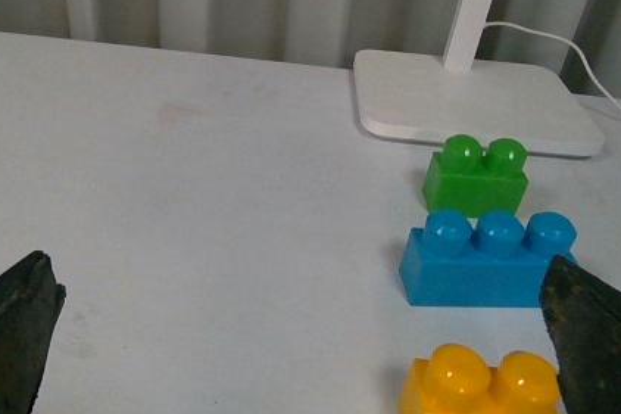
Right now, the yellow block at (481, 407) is 20.3 centimetres from the gripper tips.
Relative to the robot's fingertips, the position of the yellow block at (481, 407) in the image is lower.
